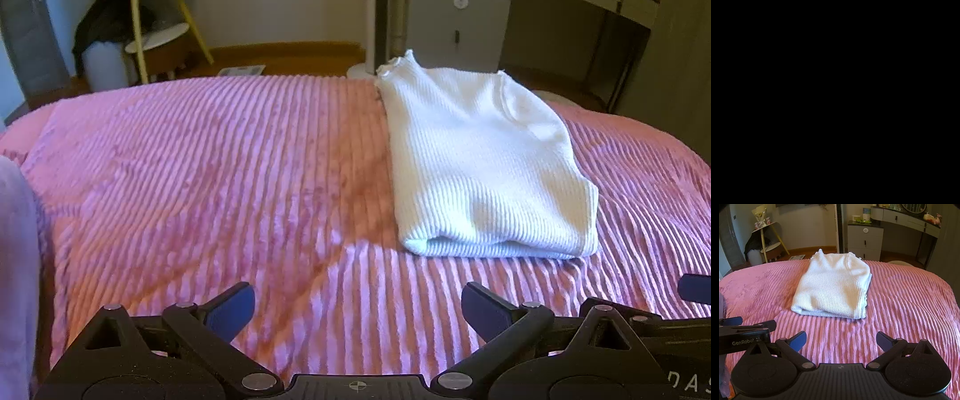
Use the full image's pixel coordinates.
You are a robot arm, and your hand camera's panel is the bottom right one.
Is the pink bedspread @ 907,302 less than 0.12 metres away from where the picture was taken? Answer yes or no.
no

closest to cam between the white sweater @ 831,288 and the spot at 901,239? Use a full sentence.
Looking at the white sweater @ 831,288 and the spot at 901,239, what sits nearer the lens is the white sweater @ 831,288.

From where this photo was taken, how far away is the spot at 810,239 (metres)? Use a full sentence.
The depth of the spot at 810,239 is 1.569 metres.

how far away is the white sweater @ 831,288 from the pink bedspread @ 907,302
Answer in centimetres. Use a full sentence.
The real-world distance between the pink bedspread @ 907,302 and the white sweater @ 831,288 is approximately 22.7 centimetres.

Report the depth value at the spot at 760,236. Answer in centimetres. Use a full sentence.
The distance from the camera to the spot at 760,236 is 123.7 centimetres.

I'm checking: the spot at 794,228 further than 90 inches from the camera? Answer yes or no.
no

